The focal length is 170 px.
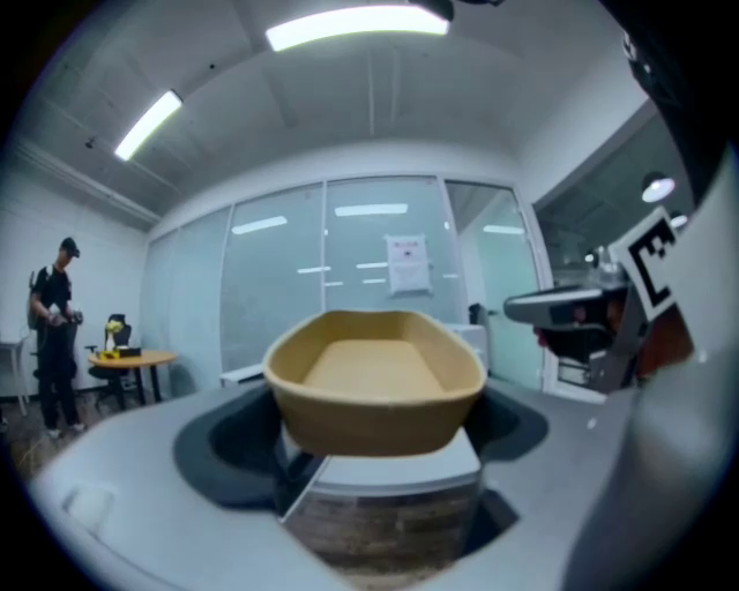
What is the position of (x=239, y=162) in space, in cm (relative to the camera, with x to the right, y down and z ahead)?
(-166.2, -170.1, 156.6)

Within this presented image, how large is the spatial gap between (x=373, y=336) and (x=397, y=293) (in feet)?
3.73

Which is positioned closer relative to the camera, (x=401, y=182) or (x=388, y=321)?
(x=388, y=321)

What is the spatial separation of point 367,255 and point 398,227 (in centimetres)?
35.0

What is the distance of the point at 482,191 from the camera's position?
5.048 feet

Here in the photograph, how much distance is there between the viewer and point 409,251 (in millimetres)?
1321

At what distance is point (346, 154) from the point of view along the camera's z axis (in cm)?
149.6

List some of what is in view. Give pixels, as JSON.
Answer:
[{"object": "container", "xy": [375, 382]}]

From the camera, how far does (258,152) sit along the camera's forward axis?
1.57 meters

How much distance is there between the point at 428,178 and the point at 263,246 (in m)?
1.65

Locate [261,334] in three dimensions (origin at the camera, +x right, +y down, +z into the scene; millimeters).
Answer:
(-894, 314, 1274)

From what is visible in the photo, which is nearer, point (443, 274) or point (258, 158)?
point (443, 274)

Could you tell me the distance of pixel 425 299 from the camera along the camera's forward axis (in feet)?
4.18

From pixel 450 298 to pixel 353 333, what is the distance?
1275 mm

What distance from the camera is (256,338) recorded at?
4.169 ft

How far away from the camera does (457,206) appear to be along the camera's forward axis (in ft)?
5.06

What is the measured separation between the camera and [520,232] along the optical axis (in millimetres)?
1416
